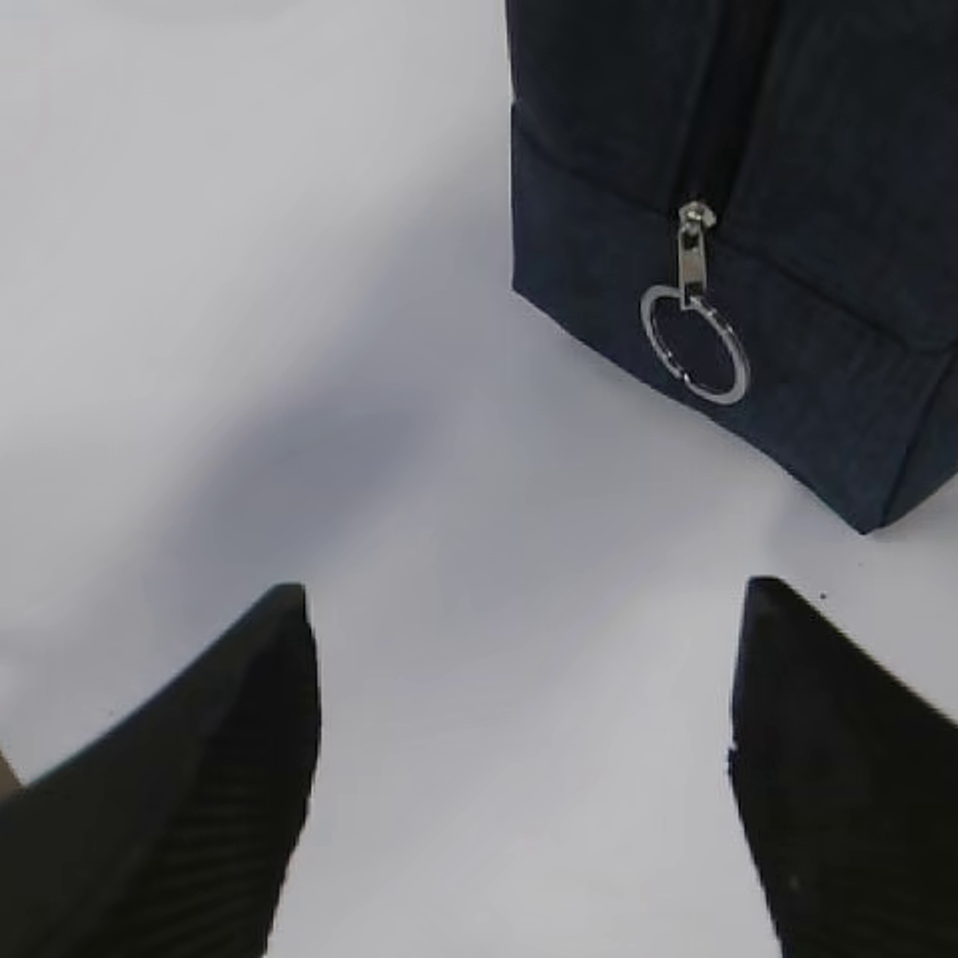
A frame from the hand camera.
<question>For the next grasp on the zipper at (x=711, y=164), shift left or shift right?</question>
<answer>Right</answer>
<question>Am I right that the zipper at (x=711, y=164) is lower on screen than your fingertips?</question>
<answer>No</answer>
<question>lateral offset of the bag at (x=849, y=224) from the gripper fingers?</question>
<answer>5.9 cm to the right</answer>
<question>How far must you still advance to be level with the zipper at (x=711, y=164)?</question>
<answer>8.5 cm</answer>
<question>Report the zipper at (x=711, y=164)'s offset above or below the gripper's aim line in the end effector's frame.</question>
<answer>4.5 cm up</answer>
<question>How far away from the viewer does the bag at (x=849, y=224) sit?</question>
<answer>17.0 cm</answer>
